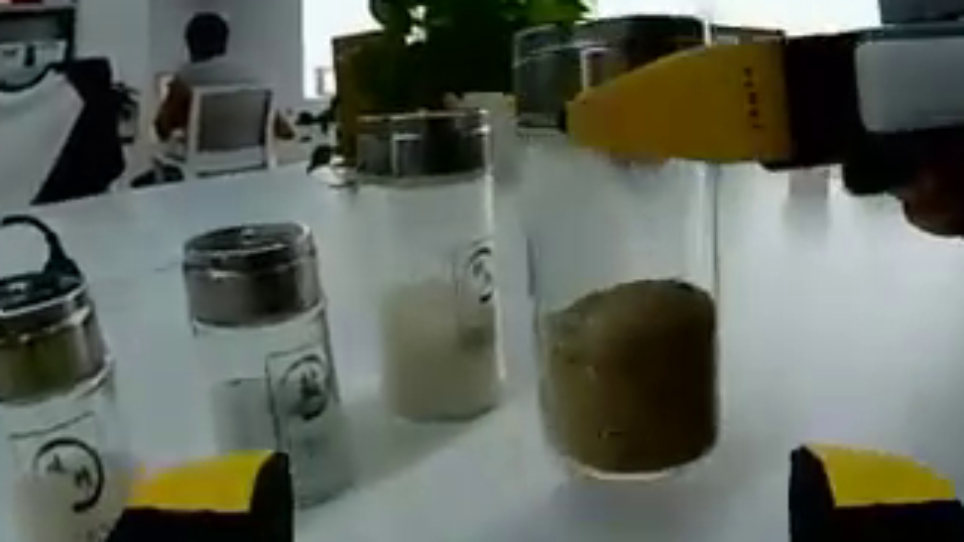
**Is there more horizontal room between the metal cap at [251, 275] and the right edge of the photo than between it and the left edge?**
yes

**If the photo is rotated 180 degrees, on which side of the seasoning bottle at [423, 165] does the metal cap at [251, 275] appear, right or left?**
right

